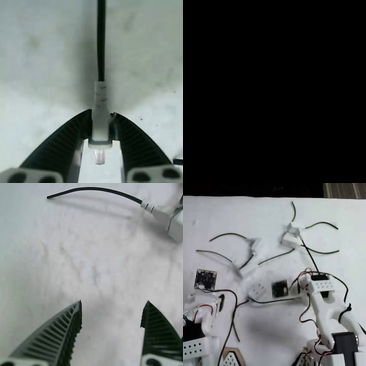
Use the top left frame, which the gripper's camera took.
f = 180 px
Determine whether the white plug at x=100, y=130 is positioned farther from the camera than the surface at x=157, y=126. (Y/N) N
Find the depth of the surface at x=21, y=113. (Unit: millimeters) 122 millimetres
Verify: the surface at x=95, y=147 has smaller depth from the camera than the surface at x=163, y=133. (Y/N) Y
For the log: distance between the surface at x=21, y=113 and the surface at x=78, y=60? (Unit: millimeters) 51 millimetres
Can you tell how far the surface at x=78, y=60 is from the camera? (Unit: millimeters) 110 millimetres
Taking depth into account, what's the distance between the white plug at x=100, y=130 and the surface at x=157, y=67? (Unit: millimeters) 55 millimetres
